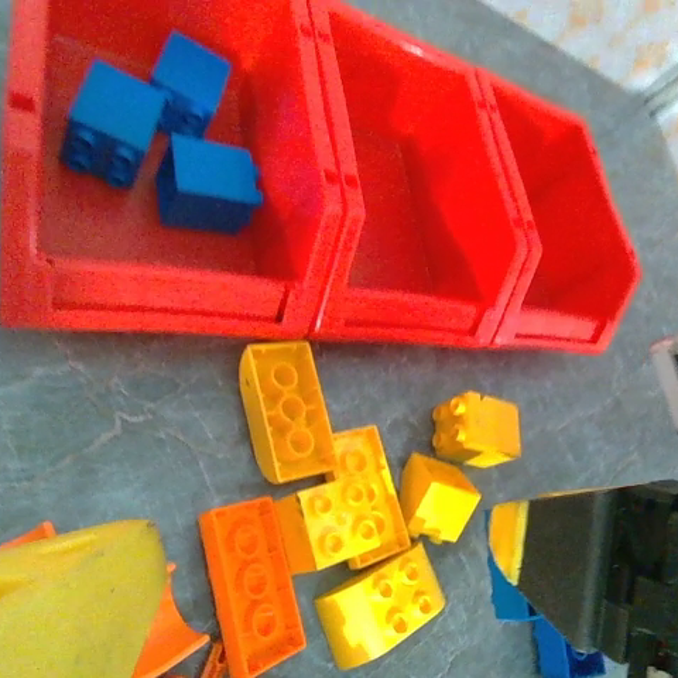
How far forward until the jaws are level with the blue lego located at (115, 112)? 19.3 cm
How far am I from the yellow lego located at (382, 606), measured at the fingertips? 17.8 cm
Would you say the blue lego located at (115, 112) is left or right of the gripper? Left
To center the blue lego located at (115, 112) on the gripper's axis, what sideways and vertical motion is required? Left 14.1 cm, then up 5.7 cm
